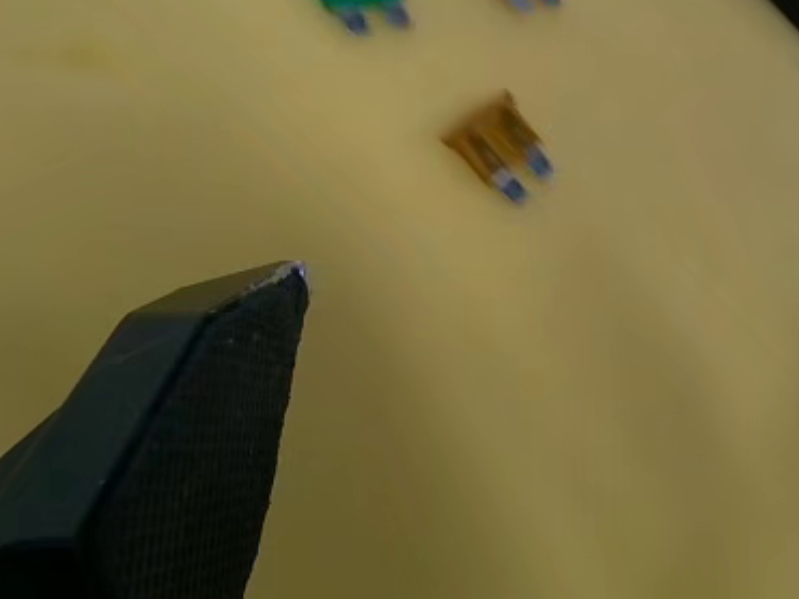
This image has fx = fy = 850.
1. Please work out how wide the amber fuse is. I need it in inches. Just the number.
0.7
